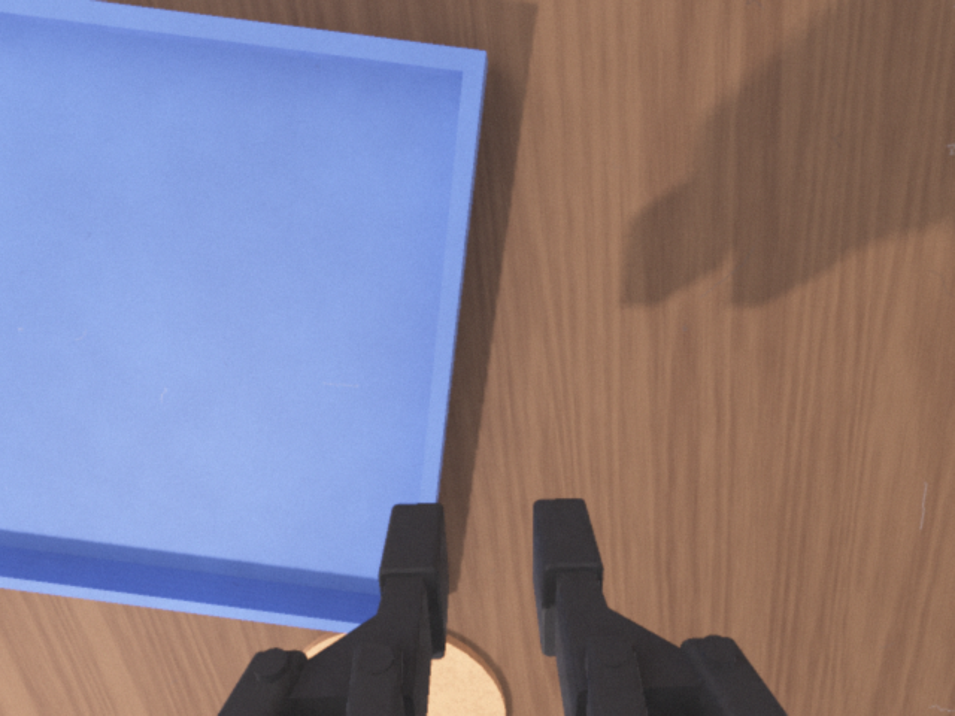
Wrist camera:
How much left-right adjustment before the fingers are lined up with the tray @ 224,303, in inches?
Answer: left: 3.1 inches
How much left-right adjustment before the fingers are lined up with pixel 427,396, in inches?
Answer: left: 0.7 inches
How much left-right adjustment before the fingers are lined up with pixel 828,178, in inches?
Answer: right: 3.7 inches
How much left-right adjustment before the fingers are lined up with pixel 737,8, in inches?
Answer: right: 2.5 inches
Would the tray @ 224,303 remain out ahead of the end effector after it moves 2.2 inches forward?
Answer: yep
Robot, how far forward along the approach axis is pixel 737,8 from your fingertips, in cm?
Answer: approximately 7.5 centimetres
